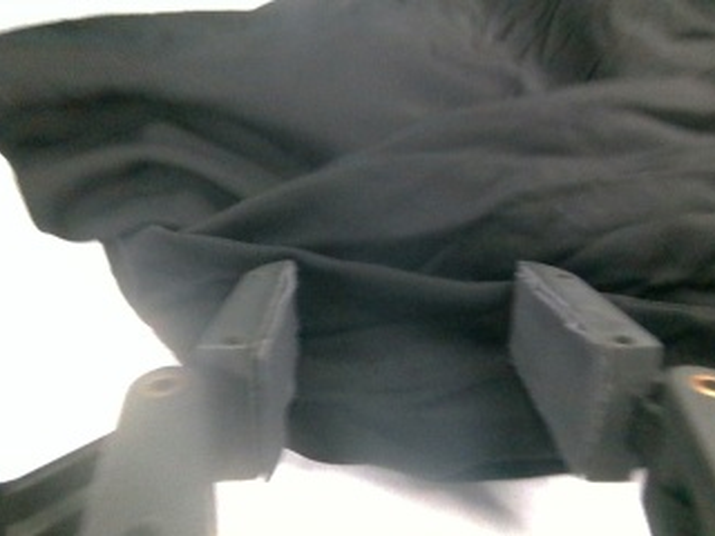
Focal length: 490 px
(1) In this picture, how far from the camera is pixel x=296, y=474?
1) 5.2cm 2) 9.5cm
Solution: 2
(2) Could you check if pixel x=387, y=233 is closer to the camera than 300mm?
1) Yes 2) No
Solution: 1
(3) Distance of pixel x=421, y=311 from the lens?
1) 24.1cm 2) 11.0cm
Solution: 2
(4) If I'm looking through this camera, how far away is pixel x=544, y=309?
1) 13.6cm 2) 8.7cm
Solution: 2
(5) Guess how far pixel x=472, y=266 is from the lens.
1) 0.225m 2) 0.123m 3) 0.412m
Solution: 2
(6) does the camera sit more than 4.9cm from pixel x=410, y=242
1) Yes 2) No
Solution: 1
